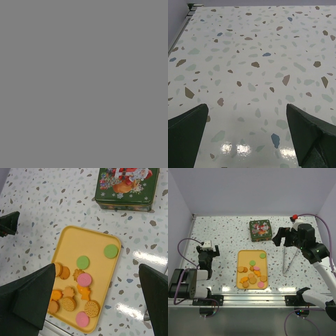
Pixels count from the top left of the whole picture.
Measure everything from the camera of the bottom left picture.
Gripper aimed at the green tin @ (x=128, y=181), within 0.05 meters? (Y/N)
N
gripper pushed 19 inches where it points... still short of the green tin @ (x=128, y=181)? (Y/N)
N
